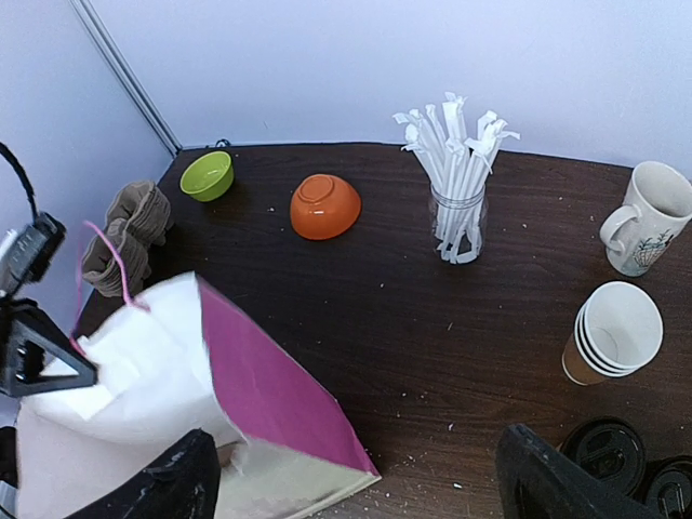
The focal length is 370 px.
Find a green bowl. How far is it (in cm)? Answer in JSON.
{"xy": [217, 172], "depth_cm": 69.8}
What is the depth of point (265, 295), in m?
0.528
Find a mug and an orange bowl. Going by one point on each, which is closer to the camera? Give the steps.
Mug: at (638, 233), depth ≈ 34.0 cm
Orange bowl: at (325, 202), depth ≈ 53.6 cm
Comparison: 34.0 < 53.6
Closer to the camera: mug
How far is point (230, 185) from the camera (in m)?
0.694
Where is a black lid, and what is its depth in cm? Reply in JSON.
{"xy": [603, 446], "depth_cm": 23.1}
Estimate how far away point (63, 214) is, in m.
0.601
